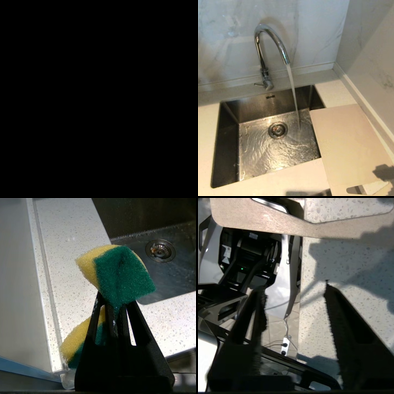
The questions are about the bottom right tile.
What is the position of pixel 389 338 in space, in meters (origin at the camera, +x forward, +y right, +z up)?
(0.263, 0.132, -0.061)

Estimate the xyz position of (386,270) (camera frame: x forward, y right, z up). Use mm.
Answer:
(215, 103, 30)

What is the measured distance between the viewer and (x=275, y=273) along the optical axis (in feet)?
3.506

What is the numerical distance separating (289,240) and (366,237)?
0.709m

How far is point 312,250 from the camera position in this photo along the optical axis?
0.708ft

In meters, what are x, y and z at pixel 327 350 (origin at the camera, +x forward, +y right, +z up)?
(0.293, 0.051, -0.089)

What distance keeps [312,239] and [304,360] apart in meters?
0.211

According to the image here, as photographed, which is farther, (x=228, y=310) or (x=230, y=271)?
(x=230, y=271)

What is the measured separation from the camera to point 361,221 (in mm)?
189

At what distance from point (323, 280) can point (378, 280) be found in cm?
6.4

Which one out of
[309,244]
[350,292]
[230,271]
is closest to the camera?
[309,244]

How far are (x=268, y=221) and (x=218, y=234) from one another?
36.10 inches

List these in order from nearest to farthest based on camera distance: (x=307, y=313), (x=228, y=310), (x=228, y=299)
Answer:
(x=307, y=313) < (x=228, y=299) < (x=228, y=310)

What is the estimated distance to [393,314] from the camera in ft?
0.796

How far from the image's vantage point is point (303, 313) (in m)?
0.265

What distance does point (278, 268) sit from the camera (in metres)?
0.966

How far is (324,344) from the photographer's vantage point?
0.943ft

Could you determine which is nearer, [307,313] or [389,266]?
[389,266]

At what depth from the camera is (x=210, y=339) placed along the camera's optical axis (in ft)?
0.929

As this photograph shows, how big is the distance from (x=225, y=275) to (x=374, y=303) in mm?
812

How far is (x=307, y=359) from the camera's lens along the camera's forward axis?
313 millimetres

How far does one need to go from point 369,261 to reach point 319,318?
0.103 metres

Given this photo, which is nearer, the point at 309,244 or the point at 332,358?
the point at 309,244
